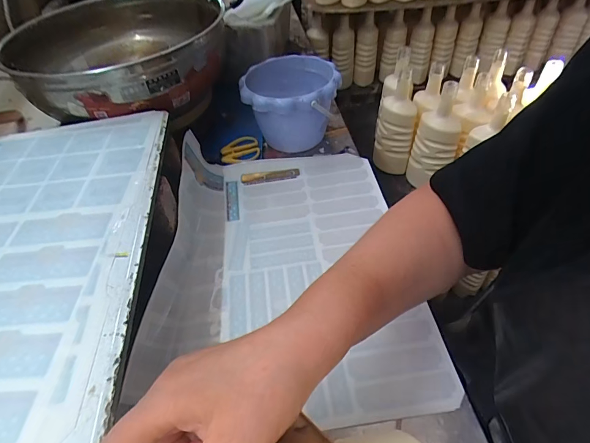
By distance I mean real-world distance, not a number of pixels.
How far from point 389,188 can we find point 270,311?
622 millimetres

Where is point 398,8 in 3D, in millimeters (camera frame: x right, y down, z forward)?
(366, -750, 1299)

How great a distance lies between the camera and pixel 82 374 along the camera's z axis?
0.862 feet

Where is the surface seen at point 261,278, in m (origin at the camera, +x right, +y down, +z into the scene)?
(-0.042, 0.070, 0.456)

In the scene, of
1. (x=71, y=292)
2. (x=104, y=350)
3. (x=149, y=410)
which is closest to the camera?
(x=149, y=410)

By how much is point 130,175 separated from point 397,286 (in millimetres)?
302

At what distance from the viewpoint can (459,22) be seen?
1.296 meters

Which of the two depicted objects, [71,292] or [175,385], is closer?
[175,385]

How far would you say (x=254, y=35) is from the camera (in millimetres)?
680

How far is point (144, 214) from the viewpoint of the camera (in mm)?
364

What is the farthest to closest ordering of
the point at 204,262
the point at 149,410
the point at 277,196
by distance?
the point at 277,196, the point at 204,262, the point at 149,410

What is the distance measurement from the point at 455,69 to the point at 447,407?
1391 mm

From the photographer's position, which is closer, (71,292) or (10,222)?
(71,292)

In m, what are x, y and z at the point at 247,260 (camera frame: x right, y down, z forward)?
(-0.061, 0.051, 0.472)

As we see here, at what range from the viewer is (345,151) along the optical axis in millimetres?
621

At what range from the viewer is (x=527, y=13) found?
124.2 cm

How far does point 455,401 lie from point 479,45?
4.579ft

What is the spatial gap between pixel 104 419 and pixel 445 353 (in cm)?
30.9

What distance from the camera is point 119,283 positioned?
1.028ft

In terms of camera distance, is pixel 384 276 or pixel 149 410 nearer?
pixel 149 410

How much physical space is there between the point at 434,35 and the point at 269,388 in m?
1.432

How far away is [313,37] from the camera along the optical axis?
1262 millimetres

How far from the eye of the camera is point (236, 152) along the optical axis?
2.015 ft
